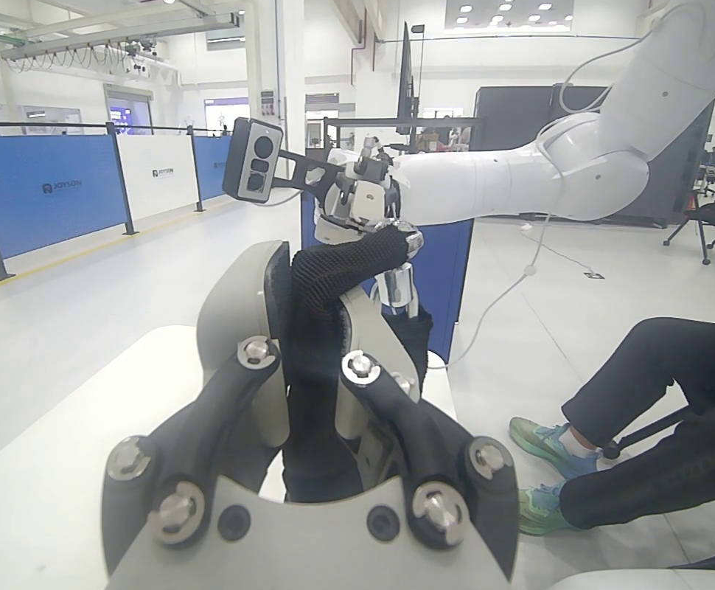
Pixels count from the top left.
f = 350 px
quick q: the spot at (71,544) under 0.5 meters from the cam?
Yes
Depth to the spot at (208,91), please. Use a full sentence.
The estimated depth of the spot at (208,91) from the camera is 5.61 meters.
What's the z-distance of the spot at (632,279) from the camera? Use a full sentence.
The camera is separated from the spot at (632,279) by 2.91 meters.
how far away is the spot at (225,108) from the camera in this shot
Use a full sentence.
The spot at (225,108) appears at a camera distance of 5.71 meters.
how much further back is the spot at (613,0) compared to the spot at (55,146)
Use a full sentence.
Relative to the camera, the spot at (613,0) is deeper than the spot at (55,146) by 2.63 meters.
How far off is the spot at (586,361) from whoever took this picture? Use a full sentence.
The depth at the spot at (586,361) is 1.84 meters.
Roughly how far is the spot at (71,544) from the spot at (208,91) in the actual scene? Use a full sentence.
The vector from the spot at (71,544) to the spot at (208,91) has a length of 6.88 meters.
